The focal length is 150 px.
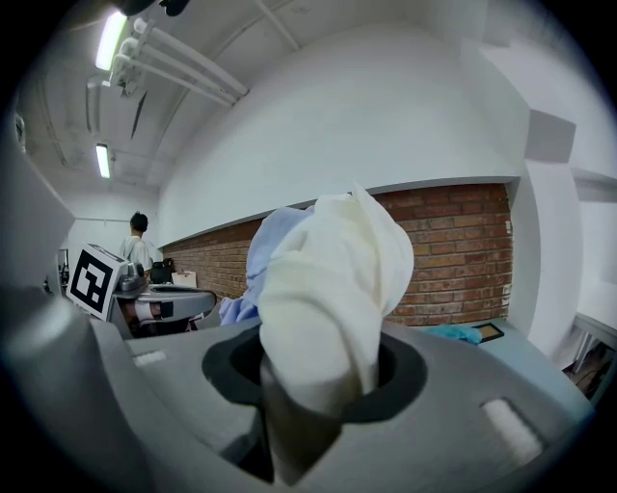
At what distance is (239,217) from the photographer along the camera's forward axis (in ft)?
3.117

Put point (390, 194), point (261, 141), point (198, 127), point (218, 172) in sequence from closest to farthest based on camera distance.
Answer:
point (390, 194)
point (261, 141)
point (218, 172)
point (198, 127)

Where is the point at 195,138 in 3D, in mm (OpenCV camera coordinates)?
(-1744, -1569, 1552)

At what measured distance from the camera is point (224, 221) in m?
1.047

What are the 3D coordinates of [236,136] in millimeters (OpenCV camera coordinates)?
(-652, -926, 1018)

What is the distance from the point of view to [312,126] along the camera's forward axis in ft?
2.250

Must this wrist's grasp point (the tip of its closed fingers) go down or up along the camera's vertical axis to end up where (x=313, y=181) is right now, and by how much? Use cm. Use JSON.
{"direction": "up", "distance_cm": 35.5}

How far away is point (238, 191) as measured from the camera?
3.158 feet

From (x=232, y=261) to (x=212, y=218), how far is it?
42.9 cm

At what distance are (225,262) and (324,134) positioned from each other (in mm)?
1314

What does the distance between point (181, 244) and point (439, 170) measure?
118.90 inches

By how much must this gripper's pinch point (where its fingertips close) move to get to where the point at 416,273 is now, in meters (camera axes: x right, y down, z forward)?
(0.503, 0.094, 0.490)

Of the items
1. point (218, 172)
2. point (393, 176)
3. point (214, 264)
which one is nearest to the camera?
point (393, 176)

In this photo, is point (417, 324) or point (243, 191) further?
point (243, 191)

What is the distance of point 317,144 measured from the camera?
2.210 feet

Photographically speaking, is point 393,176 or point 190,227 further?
point 190,227

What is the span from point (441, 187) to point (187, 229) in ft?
7.641

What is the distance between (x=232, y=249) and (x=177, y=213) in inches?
58.16

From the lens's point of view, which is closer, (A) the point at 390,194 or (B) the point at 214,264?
(A) the point at 390,194

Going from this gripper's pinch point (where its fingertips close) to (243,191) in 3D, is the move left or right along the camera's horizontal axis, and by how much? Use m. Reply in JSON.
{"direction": "left", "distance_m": 0.473}

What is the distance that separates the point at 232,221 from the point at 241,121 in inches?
36.28

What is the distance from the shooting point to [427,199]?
1.865ft

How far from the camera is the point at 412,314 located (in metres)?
0.598

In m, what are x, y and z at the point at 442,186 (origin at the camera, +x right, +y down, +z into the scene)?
(0.615, -0.268, 0.530)

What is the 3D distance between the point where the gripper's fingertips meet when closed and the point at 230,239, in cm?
131.9

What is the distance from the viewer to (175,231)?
5.726 feet

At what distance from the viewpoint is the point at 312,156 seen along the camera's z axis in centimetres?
68.7
